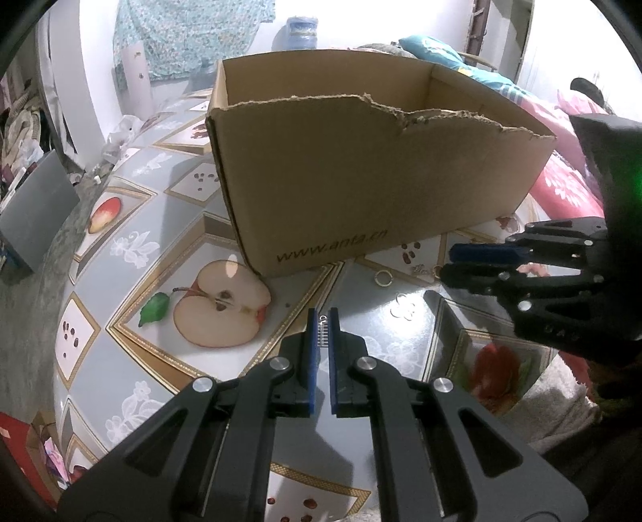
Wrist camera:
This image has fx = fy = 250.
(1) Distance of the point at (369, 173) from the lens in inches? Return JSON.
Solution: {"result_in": 4.5}
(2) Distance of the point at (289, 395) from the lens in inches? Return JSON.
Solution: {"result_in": 2.7}
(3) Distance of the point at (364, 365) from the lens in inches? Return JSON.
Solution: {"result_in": 3.0}
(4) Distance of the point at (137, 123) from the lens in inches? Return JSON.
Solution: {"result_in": 47.1}
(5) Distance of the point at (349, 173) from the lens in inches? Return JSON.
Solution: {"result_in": 4.3}
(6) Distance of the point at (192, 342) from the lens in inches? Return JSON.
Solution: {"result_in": 5.1}
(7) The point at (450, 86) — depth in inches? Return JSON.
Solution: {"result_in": 9.7}
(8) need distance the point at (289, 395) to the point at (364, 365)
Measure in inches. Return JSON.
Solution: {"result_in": 1.1}
